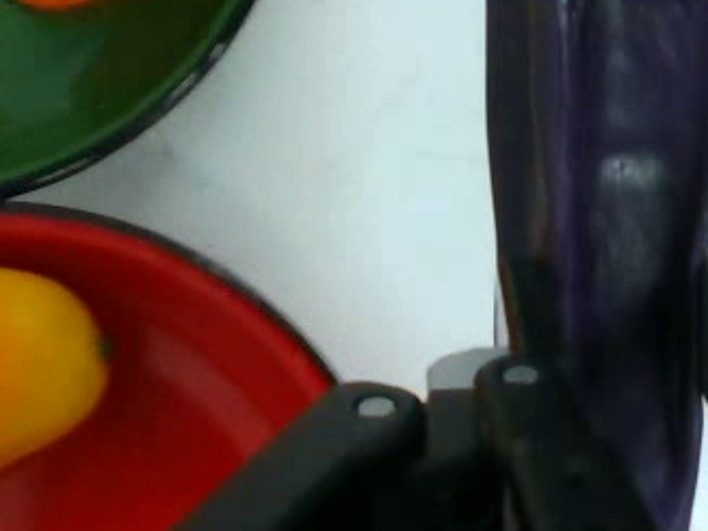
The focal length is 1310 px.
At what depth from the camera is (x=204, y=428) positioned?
15.54 inches

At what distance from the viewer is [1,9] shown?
15.87 inches

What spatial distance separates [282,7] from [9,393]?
5.71 inches

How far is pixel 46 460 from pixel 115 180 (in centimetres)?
8.5

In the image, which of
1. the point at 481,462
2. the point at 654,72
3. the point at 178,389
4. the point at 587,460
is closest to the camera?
the point at 587,460

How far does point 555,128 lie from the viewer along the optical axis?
177mm

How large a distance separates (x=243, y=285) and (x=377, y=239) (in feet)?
0.173

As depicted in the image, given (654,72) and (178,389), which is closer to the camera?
(654,72)

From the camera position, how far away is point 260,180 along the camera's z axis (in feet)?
1.332

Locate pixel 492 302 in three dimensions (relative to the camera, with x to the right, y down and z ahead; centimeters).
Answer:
(4.3, 1.2, 40.7)

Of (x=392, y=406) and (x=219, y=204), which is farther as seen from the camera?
(x=219, y=204)

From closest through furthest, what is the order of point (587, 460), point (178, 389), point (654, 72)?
point (587, 460)
point (654, 72)
point (178, 389)

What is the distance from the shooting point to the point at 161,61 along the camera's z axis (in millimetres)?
399

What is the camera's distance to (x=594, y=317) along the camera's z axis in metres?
0.186

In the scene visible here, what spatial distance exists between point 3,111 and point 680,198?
0.269 m

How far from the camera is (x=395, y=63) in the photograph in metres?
0.411

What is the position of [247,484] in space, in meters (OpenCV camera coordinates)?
(-0.010, 0.022, 0.133)

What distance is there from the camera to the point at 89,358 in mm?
366

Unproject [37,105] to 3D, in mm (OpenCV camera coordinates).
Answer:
(-96, -49, 401)

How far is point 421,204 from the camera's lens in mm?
408

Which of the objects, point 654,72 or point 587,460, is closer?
point 587,460
